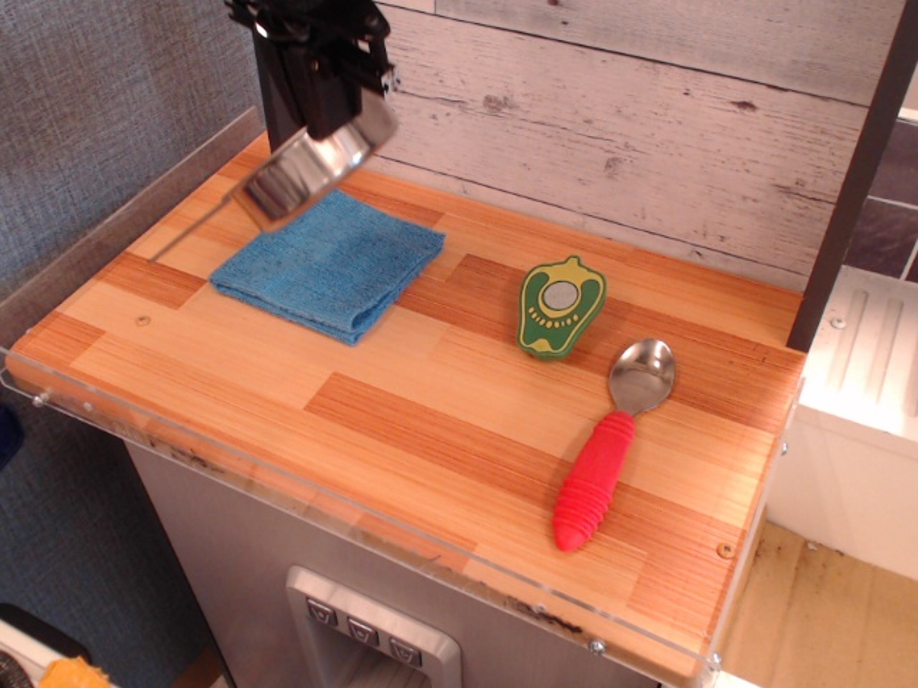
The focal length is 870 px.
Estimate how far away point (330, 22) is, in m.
0.33
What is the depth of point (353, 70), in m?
0.35
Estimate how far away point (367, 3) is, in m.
0.34
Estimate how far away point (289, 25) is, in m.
0.36
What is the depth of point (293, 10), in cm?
33.7
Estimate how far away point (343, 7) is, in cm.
33.6
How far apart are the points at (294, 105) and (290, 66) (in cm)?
1.9
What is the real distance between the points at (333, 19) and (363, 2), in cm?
1.4
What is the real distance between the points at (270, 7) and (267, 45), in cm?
2.3
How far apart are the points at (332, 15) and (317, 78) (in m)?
0.03
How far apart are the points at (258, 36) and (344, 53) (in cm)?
4.2
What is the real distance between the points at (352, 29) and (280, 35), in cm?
5.0
